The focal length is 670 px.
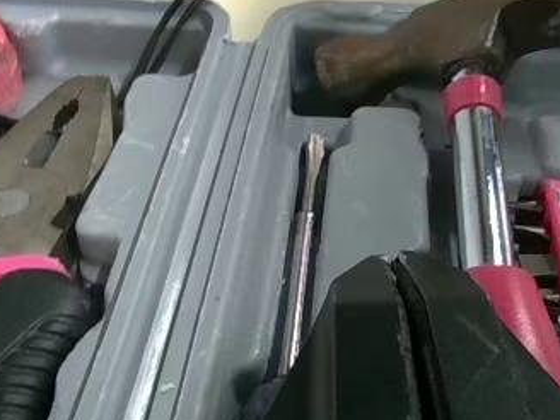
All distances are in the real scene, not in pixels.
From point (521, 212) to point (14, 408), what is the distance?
88 mm

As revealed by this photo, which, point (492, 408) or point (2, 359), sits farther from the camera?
point (2, 359)

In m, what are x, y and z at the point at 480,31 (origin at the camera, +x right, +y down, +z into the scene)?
(0.042, -0.037, 0.137)

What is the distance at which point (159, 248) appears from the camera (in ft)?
0.357

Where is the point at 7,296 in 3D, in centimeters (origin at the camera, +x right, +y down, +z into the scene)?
(-3.9, 1.2, 10.0)

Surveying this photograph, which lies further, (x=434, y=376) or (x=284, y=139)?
(x=284, y=139)

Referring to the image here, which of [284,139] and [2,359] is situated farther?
[284,139]

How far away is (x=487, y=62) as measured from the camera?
134 millimetres

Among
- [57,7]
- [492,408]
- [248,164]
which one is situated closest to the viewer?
[492,408]

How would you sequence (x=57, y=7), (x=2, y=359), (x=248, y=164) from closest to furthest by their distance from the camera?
(x=2, y=359), (x=248, y=164), (x=57, y=7)

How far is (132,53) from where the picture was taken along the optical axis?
0.535ft

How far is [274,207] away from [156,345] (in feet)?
0.136

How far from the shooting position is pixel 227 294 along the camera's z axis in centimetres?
10.6

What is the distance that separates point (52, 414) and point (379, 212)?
61 millimetres

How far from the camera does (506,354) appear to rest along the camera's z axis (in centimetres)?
6.8

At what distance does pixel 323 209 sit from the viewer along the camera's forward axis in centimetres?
12.0

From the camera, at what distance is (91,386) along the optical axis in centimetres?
9.1

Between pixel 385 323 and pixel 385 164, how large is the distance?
58 millimetres

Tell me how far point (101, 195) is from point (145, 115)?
0.92 inches

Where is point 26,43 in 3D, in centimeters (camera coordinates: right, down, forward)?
(-6.0, -4.0, 16.5)

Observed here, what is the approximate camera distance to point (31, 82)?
16.7cm

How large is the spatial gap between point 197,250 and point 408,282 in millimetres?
38

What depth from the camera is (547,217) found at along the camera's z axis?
0.116m
